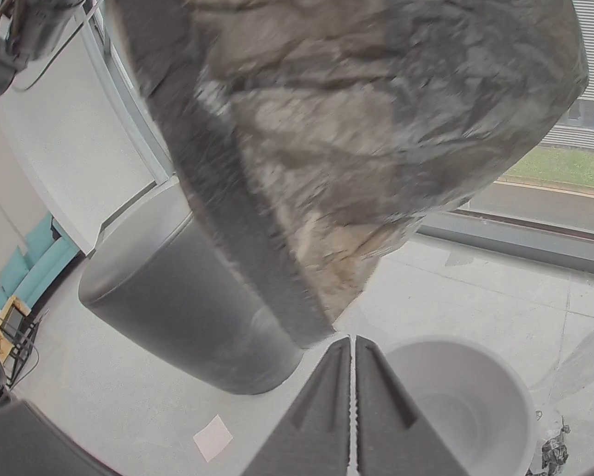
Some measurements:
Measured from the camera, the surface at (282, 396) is 53.5cm away.
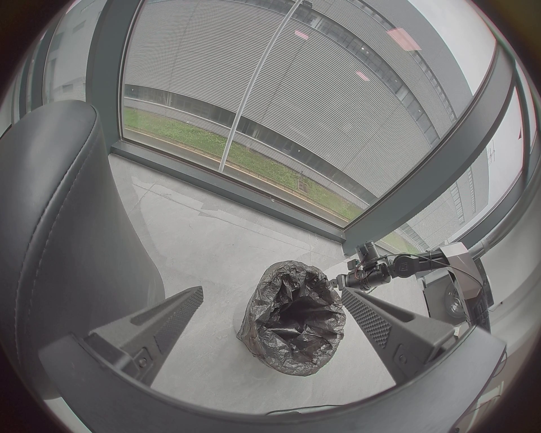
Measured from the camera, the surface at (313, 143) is 52.5cm away.
